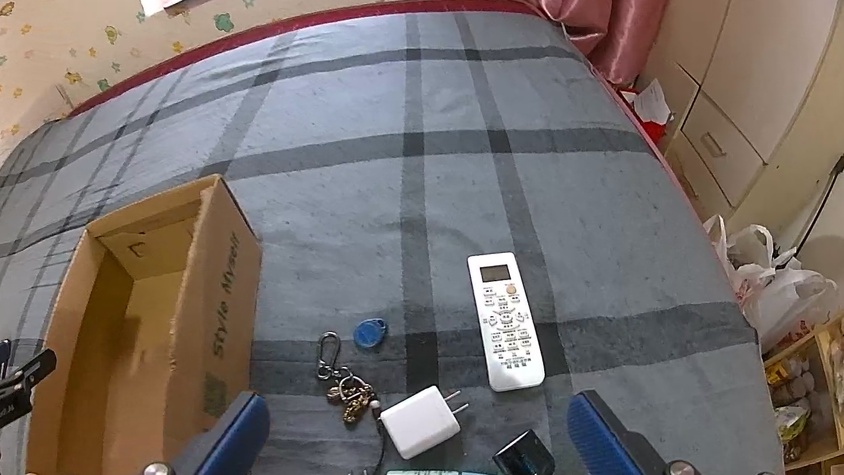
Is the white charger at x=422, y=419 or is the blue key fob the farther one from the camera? The blue key fob.
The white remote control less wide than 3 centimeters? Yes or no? No.
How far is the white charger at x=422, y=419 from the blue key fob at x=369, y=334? 9.7 centimeters.
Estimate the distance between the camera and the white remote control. 30.1 centimeters.
